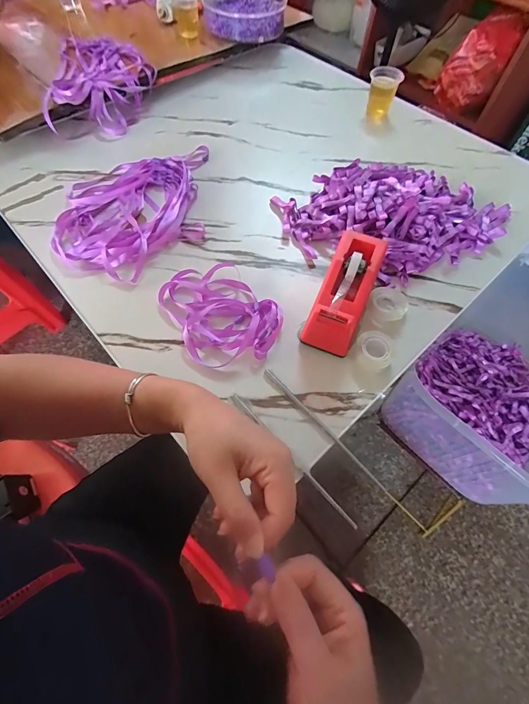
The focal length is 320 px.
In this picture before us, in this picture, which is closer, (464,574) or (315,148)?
(315,148)

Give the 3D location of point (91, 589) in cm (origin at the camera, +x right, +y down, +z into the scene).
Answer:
(-22.6, 31.1, 41.5)

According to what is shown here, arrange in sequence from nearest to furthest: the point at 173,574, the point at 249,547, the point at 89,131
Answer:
the point at 249,547
the point at 173,574
the point at 89,131

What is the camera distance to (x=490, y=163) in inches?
23.46

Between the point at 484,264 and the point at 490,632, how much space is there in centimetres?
100.6

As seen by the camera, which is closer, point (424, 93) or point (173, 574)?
point (173, 574)

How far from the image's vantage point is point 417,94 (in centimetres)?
146.9

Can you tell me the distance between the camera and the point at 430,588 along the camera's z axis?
35.28 inches

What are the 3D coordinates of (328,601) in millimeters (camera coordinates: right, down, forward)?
(40, 157, 199)

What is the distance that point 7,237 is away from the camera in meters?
0.924

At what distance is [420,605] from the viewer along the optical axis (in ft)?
2.885

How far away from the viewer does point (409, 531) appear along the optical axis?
956mm

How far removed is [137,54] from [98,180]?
352 mm

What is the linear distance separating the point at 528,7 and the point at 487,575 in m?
1.754

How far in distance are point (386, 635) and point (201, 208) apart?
2.418ft

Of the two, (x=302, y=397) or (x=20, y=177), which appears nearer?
(x=302, y=397)

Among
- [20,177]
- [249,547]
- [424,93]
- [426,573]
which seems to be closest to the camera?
[249,547]

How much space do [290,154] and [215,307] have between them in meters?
0.398

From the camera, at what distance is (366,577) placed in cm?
89.1

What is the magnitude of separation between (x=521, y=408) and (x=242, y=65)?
1.078m

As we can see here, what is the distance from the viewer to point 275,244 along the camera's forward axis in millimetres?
496

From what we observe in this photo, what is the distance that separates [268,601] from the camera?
0.191 m

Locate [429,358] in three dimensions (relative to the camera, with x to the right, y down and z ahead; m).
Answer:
(0.417, 0.016, 0.802)
